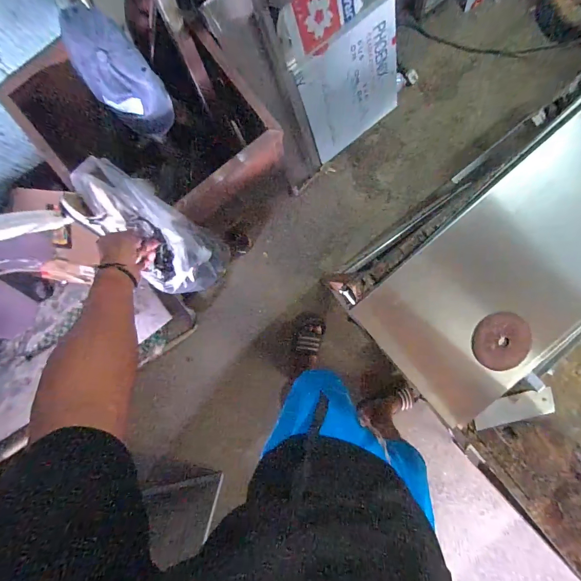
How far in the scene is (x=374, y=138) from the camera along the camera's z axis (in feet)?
4.376

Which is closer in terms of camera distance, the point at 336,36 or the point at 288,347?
the point at 336,36

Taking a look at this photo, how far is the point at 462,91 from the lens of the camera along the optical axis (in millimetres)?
1314

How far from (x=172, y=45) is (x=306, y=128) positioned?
1.556 ft

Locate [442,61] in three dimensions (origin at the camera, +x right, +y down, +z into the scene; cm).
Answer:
(60.9, -91.2, 130.4)

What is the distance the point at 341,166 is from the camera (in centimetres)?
131.6

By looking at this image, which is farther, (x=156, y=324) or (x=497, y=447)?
(x=156, y=324)

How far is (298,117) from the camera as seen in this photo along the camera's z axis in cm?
108.5

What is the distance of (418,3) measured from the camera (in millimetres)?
1226

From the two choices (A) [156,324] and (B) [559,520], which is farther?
(A) [156,324]

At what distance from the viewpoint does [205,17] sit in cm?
71.5

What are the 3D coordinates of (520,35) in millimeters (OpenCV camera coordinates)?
(881, -977, 1244)

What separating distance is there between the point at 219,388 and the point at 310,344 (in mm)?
429

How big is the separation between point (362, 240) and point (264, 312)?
51.4 cm

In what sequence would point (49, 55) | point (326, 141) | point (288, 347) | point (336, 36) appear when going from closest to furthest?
point (49, 55)
point (336, 36)
point (326, 141)
point (288, 347)

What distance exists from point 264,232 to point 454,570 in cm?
165.0

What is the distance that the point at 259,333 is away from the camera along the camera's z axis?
1433 mm

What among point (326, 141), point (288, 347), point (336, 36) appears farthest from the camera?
point (288, 347)

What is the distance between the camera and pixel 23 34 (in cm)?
69.6

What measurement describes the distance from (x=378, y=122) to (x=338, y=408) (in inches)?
45.48

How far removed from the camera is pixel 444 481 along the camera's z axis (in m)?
1.403

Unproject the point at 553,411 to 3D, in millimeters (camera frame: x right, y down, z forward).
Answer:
(445, 204, 543)

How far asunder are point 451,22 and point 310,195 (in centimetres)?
83.6
